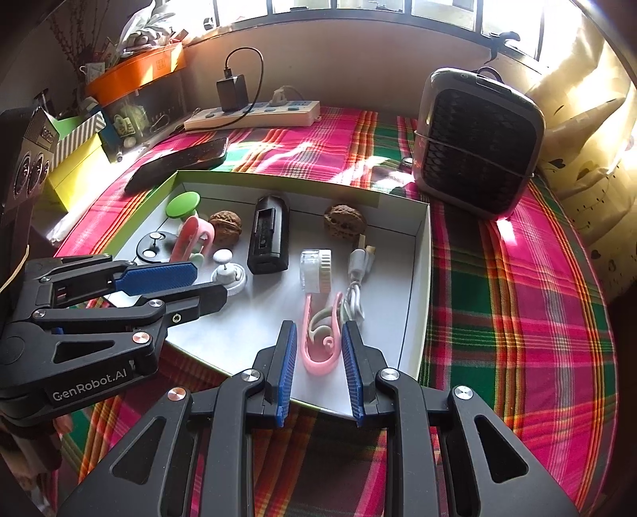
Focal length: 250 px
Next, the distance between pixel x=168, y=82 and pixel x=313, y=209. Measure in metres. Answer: The straight-line distance between pixel x=168, y=82 and pixel x=313, y=209 is 0.561 meters.
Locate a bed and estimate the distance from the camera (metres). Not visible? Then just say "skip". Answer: skip
